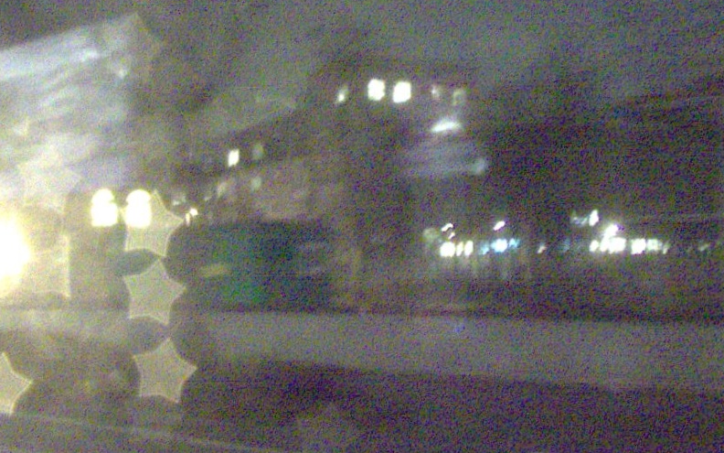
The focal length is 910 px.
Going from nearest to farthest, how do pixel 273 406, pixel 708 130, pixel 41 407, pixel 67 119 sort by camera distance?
pixel 273 406 < pixel 41 407 < pixel 67 119 < pixel 708 130

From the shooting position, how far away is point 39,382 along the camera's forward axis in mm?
11960

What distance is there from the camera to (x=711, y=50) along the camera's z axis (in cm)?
1838

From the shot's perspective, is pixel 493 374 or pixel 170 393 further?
pixel 493 374

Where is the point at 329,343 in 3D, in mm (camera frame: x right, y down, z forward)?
(-557, 1858, 14951)

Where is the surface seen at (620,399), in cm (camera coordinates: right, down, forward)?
(319, 214, 1225)

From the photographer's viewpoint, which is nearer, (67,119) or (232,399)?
(232,399)

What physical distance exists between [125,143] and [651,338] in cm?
1079

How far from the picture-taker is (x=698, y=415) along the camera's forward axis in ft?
34.5

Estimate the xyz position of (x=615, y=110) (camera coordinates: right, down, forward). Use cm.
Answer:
(457, -206, 1816)

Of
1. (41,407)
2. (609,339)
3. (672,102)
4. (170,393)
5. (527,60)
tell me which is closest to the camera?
(527,60)

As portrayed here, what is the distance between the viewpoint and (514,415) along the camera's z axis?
33.3 ft

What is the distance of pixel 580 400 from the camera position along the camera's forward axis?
1141cm

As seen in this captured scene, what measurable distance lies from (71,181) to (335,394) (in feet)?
35.9

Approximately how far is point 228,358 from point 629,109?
981cm

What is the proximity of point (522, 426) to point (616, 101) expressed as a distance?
33.2ft

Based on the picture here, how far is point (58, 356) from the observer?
12326 millimetres

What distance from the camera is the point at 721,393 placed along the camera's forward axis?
39.3 feet

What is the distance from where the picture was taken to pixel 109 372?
1174 cm

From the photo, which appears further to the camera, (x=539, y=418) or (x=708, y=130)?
(x=708, y=130)

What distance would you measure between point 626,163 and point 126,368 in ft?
36.0

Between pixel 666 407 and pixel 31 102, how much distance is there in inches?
582

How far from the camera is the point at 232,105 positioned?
1162 cm
